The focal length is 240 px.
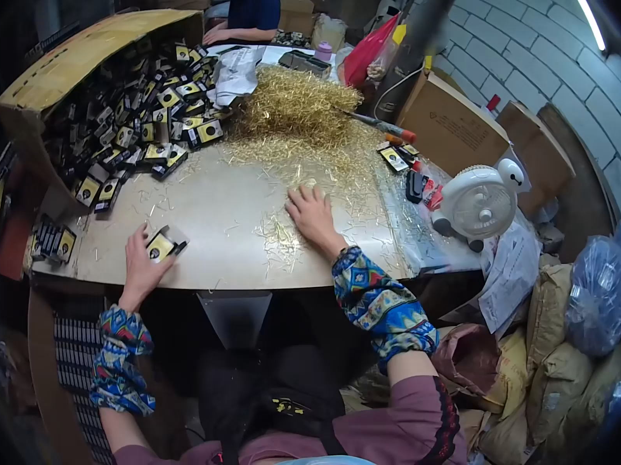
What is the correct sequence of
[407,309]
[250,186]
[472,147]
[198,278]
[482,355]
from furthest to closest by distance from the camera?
[482,355] > [472,147] > [250,186] > [198,278] > [407,309]

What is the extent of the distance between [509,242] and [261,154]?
906 millimetres

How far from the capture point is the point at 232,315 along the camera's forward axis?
438mm

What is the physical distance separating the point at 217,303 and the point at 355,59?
78.0 cm

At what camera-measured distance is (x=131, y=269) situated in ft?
1.06

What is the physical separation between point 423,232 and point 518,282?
1.787 feet

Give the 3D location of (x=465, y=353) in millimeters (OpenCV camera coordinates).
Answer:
(661, 519, 764)

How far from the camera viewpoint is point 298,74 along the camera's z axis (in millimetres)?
581

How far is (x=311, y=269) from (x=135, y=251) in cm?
34.4

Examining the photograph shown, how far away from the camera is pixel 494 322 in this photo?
622mm

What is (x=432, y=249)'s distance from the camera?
1.858 feet

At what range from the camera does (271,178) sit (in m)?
0.56

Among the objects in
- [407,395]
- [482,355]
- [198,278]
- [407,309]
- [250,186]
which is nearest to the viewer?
[407,395]

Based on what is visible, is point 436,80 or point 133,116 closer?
point 133,116

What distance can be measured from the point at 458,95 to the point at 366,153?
384 mm

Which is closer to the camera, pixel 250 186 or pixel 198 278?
pixel 198 278

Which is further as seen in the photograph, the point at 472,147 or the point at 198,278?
the point at 472,147

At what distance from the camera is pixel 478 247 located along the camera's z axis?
1.968 ft

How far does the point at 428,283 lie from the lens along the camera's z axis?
0.94 m

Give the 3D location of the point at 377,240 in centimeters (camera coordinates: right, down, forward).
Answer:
(15.7, 1.9, 54.7)

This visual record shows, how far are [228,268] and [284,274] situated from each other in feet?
0.36

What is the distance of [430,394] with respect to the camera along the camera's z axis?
210 mm

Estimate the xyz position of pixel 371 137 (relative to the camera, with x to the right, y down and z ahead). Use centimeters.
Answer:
(20.2, -31.2, 72.4)
